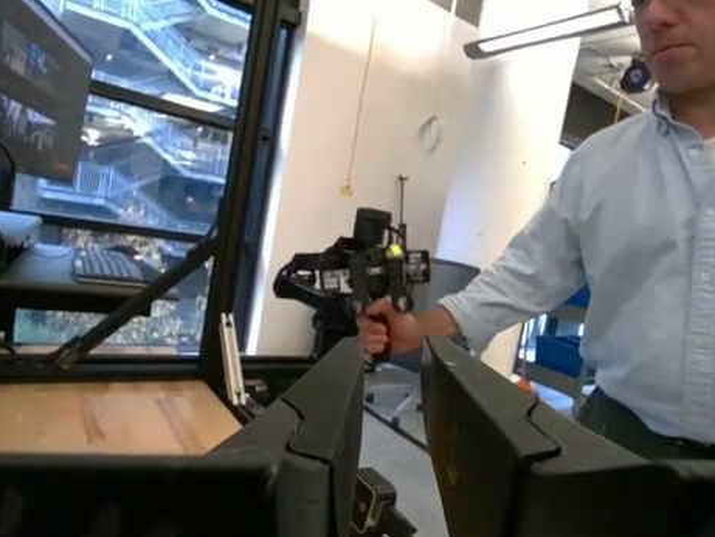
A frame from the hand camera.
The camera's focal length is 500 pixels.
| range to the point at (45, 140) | 120.7cm |
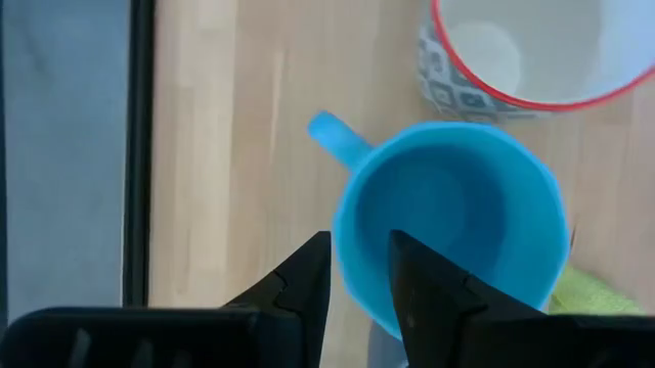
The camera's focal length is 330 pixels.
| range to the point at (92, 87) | 134.7cm |
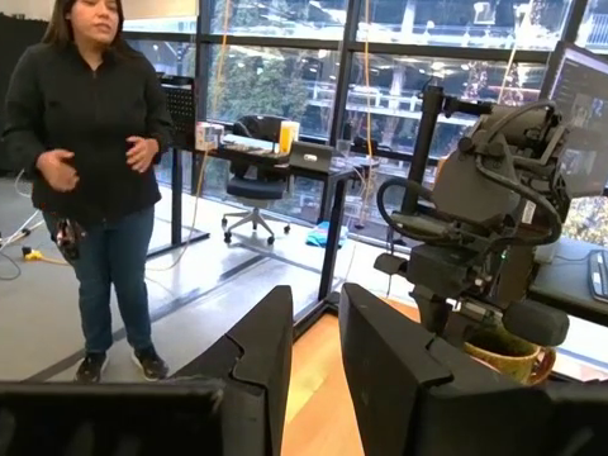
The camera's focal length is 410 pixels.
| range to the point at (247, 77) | 385.7cm |
